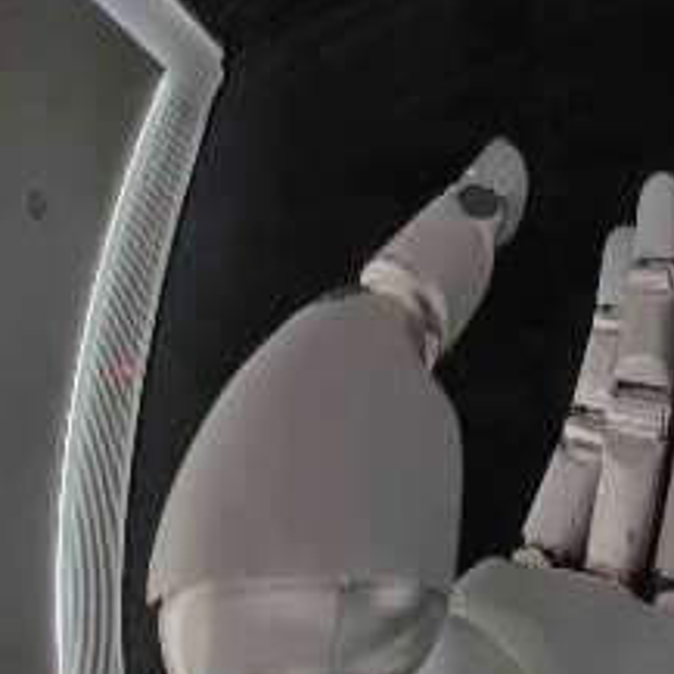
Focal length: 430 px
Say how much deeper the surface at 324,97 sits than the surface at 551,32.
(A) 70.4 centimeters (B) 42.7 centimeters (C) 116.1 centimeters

B

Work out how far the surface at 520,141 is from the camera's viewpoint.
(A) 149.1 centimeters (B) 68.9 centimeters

B

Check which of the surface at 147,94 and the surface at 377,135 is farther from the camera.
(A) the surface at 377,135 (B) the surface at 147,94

B

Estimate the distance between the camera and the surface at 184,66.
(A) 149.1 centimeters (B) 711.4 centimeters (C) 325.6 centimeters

A

